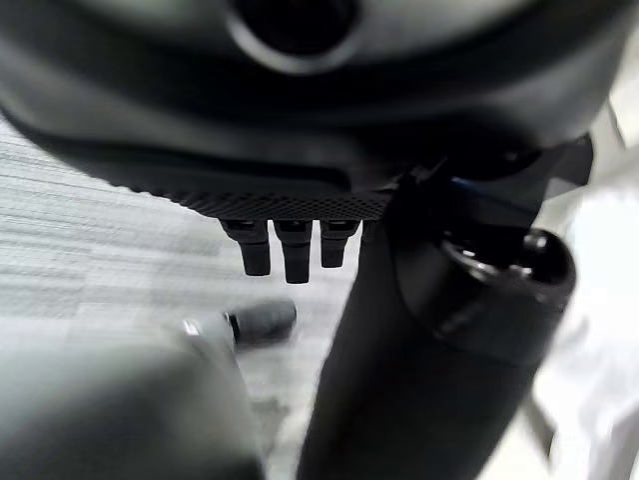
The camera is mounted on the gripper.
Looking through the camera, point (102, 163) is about 65 mm away.
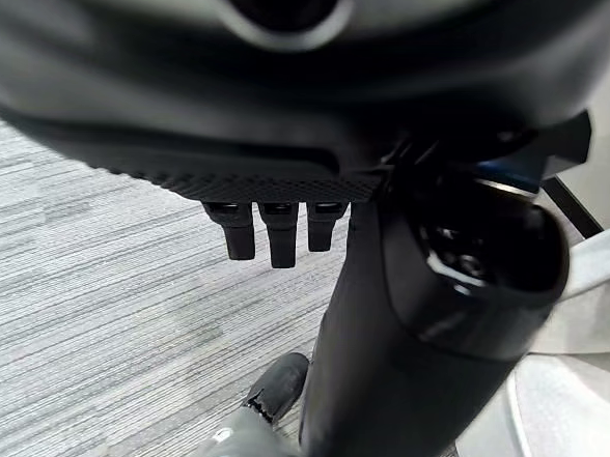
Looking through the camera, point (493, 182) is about 67 mm away.
